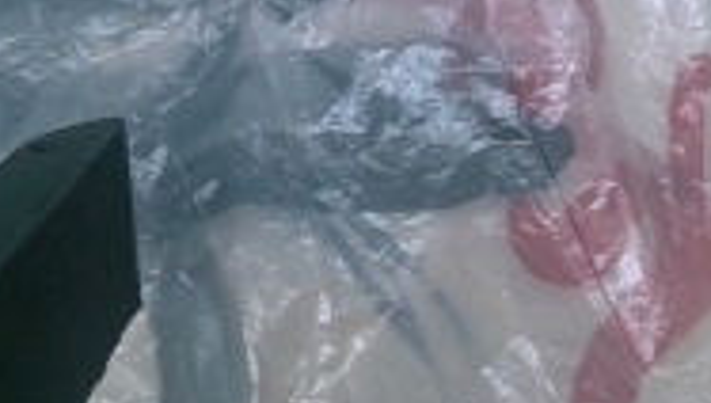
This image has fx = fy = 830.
Estimate depth: the plastic bag at (359, 100). Reply in plain English. Answer: Somewhere near 179 mm.
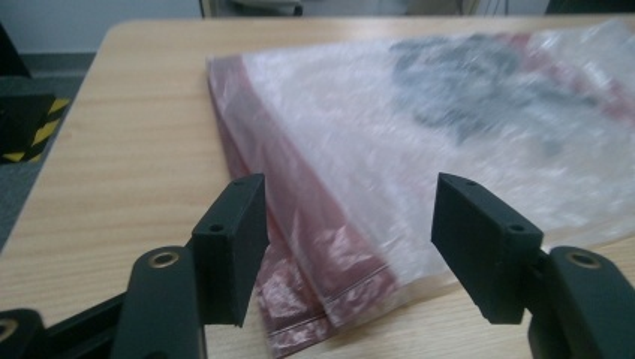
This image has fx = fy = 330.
Estimate depth: the table at (128, 126). Reply in plain English. Answer: Somewhere near 206 mm.
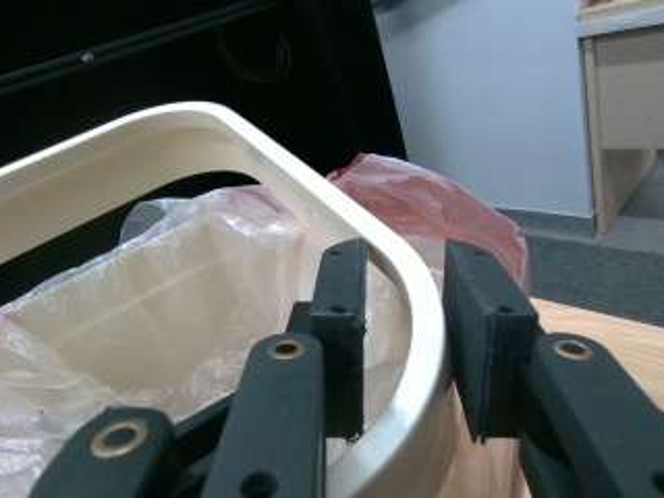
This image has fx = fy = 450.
Estimate depth: the spot at pixel (160, 154). Reply in plain English. Answer: Somewhere near 231 mm.
